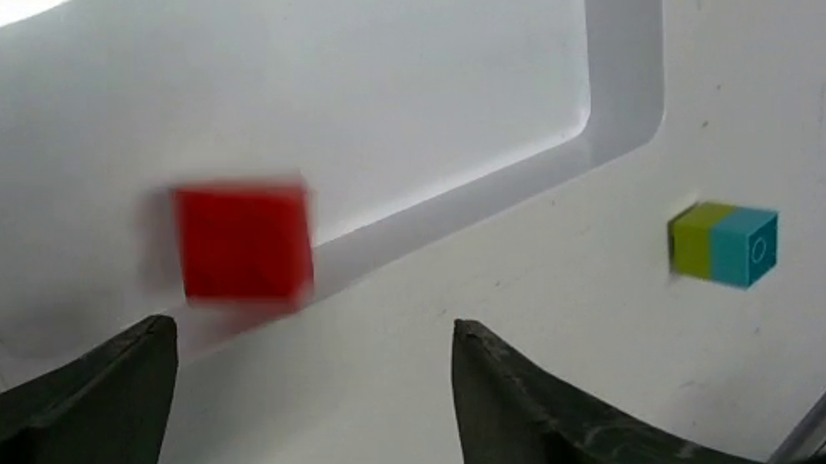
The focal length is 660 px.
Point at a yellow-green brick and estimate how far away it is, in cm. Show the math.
Location: (690, 229)
Edges: (681, 273), (708, 203)
Apparent size = √((708 - 681)² + (273 - 203)²) = 75 px
True size ≈ 4.1 cm
Depth = focal length × true size / apparent size = 660 × 4.1 / 75 = 36.1 cm
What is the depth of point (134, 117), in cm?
18.9
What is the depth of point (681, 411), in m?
0.412
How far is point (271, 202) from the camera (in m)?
0.181
